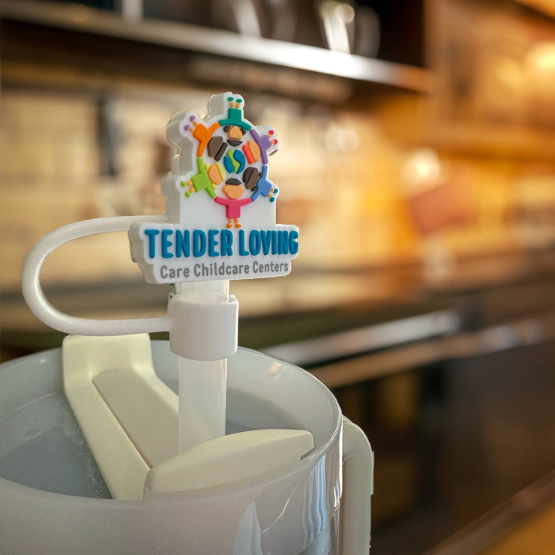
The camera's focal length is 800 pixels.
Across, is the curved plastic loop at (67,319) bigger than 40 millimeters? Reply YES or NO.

NO.

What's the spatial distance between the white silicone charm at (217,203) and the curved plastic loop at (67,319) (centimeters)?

Approximately 4.0 centimeters.

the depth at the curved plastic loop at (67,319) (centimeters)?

Approximately 16.1 centimeters.

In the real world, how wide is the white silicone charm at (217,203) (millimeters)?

Approximately 40 millimeters.

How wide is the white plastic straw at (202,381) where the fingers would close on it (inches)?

Approximately 0.4 inches.

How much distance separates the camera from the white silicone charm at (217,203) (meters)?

Approximately 0.171 meters.

